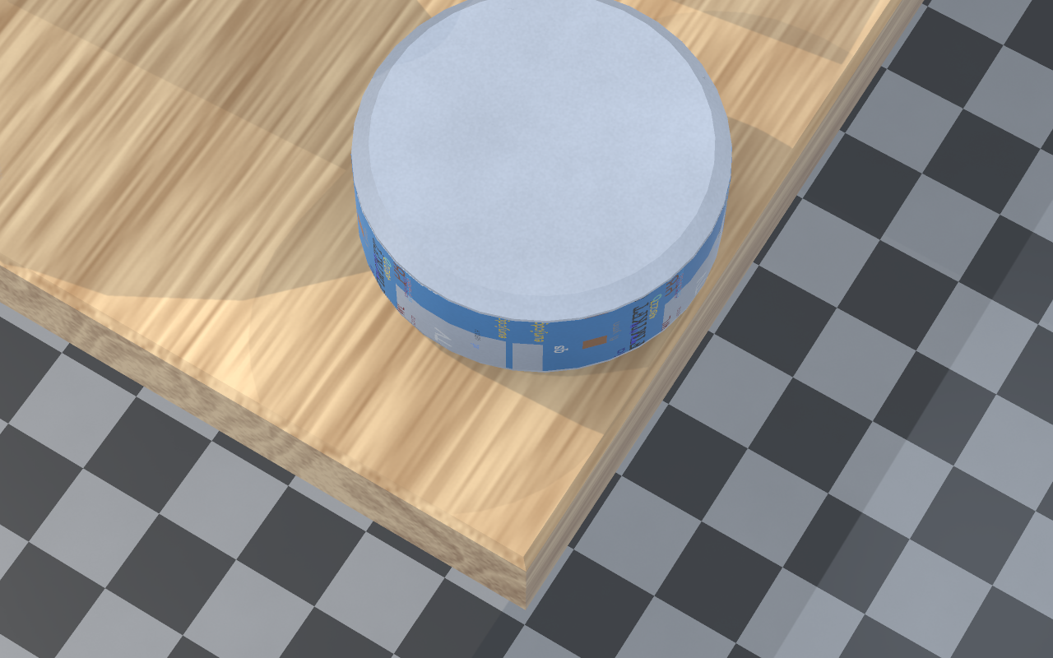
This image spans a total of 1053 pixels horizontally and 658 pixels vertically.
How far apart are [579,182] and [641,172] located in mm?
14

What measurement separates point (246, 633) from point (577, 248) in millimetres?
773

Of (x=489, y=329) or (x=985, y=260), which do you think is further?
(x=985, y=260)

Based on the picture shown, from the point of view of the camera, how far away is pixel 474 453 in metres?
0.634

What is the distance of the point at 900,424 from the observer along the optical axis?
140.7 centimetres

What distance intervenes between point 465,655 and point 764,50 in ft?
2.348

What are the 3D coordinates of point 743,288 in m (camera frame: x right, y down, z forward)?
(0.110, -0.021, 1.438)

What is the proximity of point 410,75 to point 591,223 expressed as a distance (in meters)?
0.055

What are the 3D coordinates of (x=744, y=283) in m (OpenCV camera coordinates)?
(0.111, -0.023, 1.440)

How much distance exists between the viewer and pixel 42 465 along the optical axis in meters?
1.395

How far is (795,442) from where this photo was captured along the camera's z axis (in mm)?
1402

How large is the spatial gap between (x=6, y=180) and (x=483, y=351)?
12.3 centimetres

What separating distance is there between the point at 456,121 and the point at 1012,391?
0.829m

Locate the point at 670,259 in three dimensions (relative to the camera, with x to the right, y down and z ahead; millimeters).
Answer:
(32, -15, 618)

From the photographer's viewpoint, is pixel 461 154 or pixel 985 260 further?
pixel 985 260

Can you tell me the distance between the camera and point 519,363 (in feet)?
2.082

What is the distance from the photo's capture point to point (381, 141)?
62.8 centimetres

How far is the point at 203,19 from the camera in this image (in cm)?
68.2

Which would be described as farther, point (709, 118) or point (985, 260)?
point (985, 260)

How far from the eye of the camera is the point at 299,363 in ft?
2.110

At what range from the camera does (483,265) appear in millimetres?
615
